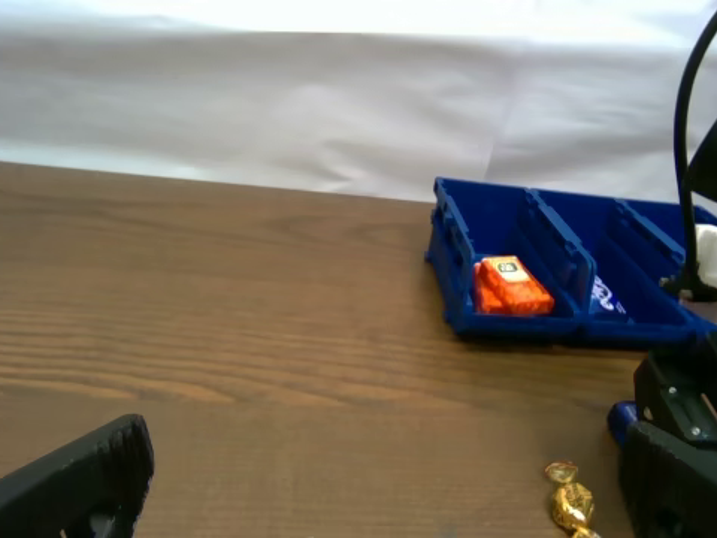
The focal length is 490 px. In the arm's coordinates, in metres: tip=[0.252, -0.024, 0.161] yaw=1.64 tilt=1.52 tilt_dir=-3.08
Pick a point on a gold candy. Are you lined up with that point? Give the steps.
Gold candy: at (569, 501)
Spot straight below the gripper: below the image
Error right in the image ≈ 0.129 m
Error up in the image ≈ 0.114 m
Image right, in the arm's axes = (cos(yaw), sin(yaw)) = (cos(1.64), sin(1.64)) = (-0.069, 0.998)
Image up, in the arm's axes = (-sin(yaw), cos(yaw)) = (-0.998, -0.069)
Move = error right × image right + error up × image up = 0.129 × (-0.069, 0.998) + 0.114 × (-0.998, -0.069) = (-0.123, 0.121) m
Target = tip + move = (0.252, -0.024) + (-0.123, 0.121) = (0.129, 0.097) m
Distance to move = √((-0.123)² + 0.121²) = 0.173 m
Lined up (within 0.02 m)? 0.173 ≥ 0.02, so no
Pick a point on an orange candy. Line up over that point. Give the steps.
Orange candy: at (514, 287)
Spot straight below the gripper: below the image
Error right in the image ≈ 0.114 m
Error up in the image ≈ 0.274 m
Image right, in the arm's axes = (cos(yaw), sin(yaw)) = (cos(1.64), sin(1.64)) = (-0.069, 0.998)
Image up, in the arm's axes = (-sin(yaw), cos(yaw)) = (-0.998, -0.069)
Move = error right × image right + error up × image up = 0.114 × (-0.069, 0.998) + 0.274 × (-0.998, -0.069) = (-0.281, 0.095) m
Target = tip + move = (0.252, -0.024) + (-0.281, 0.095) = (-0.029, 0.071) m
Distance to move = √((-0.281)² + 0.095²) = 0.297 m
Lined up before the move (within 0.02 m)? 0.297 ≥ 0.02, so no
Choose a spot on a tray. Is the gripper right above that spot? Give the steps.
Tray: at (563, 323)
Spot straight below the gripper: below the image
Error right in the image ≈ 0.154 m
Error up in the image ≈ 0.252 m
Image right, in the arm's axes = (cos(yaw), sin(yaw)) = (cos(1.64), sin(1.64)) = (-0.069, 0.998)
Image up, in the arm's axes = (-sin(yaw), cos(yaw)) = (-0.998, -0.069)
Move = error right × image right + error up × image up = 0.154 × (-0.069, 0.998) + 0.252 × (-0.998, -0.069) = (-0.262, 0.136) m
Target = tip + move = (0.252, -0.024) + (-0.262, 0.136) = (-0.010, 0.112) m
Distance to move = √((-0.262)² + 0.136²) = 0.295 m
Lined up (within 0.02 m)? 0.295 ≥ 0.02, so no
